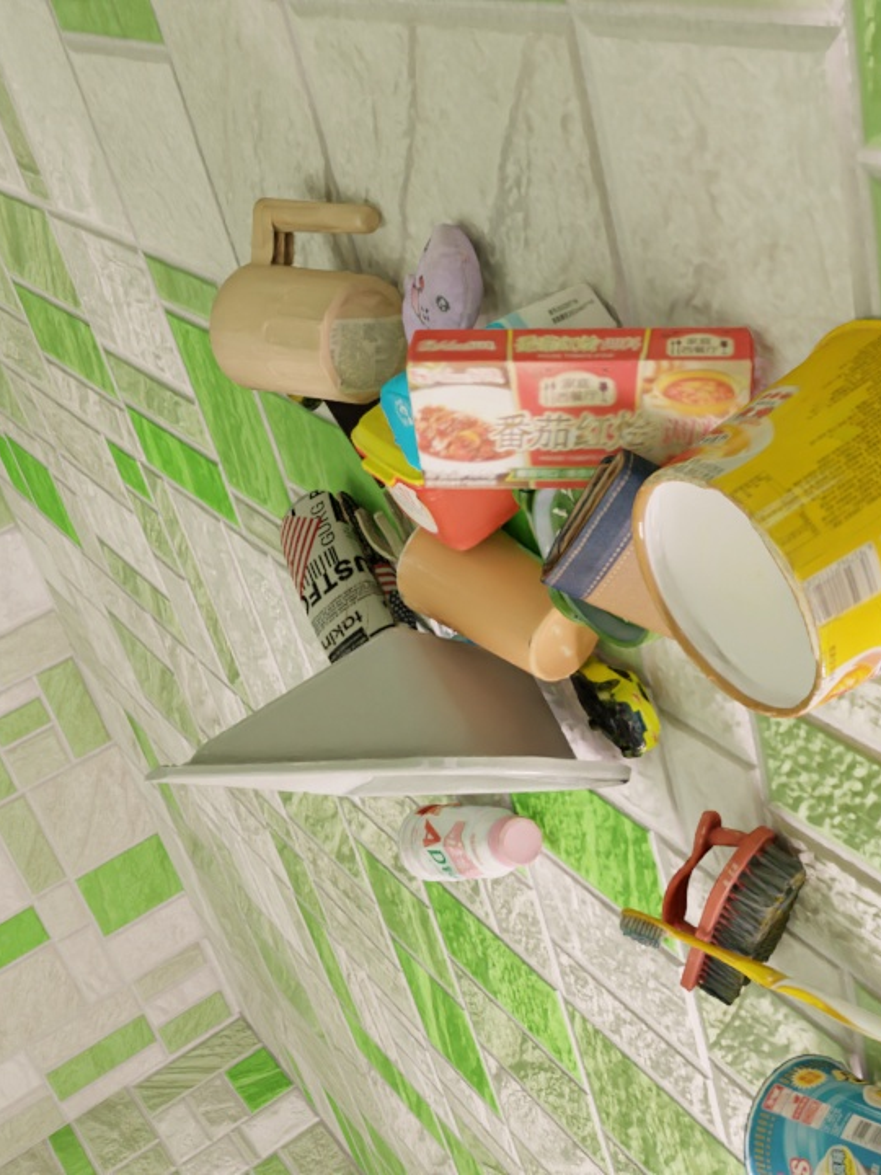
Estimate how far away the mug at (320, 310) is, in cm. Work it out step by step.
Edge pixels: (307, 200), (307, 400)
Physical span parallel to the image plane ~ 12.6 cm
Span in pixels = 400 - 200 = 200 px
Focal length ~ 1500 px
Depth = focal length * physical span / span in pixels = 1500 * 12.6 / 200 = 94.5 cm
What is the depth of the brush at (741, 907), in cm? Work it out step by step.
Edge pixels: (761, 826), (688, 990)
Physical span parallel to the image plane ~ 10.6 cm
Span in pixels = sqrt((761 - 688)**2 + (990 - 826)**2) = 180 px
Depth = focal length * physical span / span in pixels = 1500 * 10.6 / 180 = 88.3 cm
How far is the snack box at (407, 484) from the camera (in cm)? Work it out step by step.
Edge pixels: (351, 431), (502, 528)
Physical span parallel to the image plane ~ 10.9 cm
Span in pixels = sqrt((502 - 351)**2 + (528 - 431)**2) = 179 px
Depth = focal length * physical span / span in pixels = 1500 * 10.9 / 179 = 91.3 cm
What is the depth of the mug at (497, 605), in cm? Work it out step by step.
Edge pixels: (405, 543), (595, 647)
Physical span parallel to the image plane ~ 13.7 cm
Span in pixels = sqrt((595 - 405)**2 + (647 - 543)**2) = 217 px
Depth = focal length * physical span / span in pixels = 1500 * 13.7 / 217 = 94.7 cm
